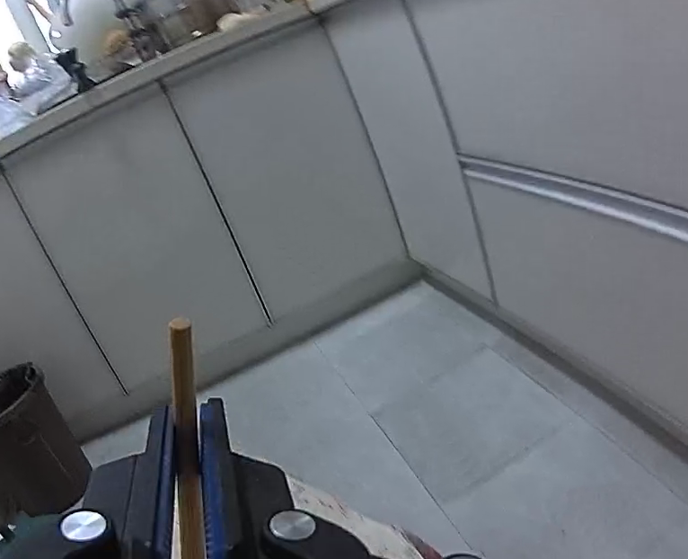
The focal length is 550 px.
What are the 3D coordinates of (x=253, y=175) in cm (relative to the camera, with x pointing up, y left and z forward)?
(24.2, 20.5, 126.3)

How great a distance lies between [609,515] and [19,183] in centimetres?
130.3

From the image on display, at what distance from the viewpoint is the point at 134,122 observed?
1.121 meters

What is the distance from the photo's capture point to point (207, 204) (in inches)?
48.80

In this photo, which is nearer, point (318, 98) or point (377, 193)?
point (318, 98)

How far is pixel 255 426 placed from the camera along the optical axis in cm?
120.4

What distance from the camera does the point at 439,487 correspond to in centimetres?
89.4

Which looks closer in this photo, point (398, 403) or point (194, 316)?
point (398, 403)

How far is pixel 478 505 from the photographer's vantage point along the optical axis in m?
0.828

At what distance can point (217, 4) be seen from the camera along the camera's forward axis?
1.286 m

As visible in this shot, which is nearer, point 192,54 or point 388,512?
point 388,512

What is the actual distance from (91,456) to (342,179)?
3.092ft

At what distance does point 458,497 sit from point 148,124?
978 mm

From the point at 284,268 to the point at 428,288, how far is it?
0.404 m

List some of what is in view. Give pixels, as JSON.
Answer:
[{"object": "wooden chopstick", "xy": [186, 407]}]

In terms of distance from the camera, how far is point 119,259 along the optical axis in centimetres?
119.7

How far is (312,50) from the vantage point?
1.228 metres

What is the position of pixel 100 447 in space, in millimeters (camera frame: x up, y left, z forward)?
(-437, 607, 1272)
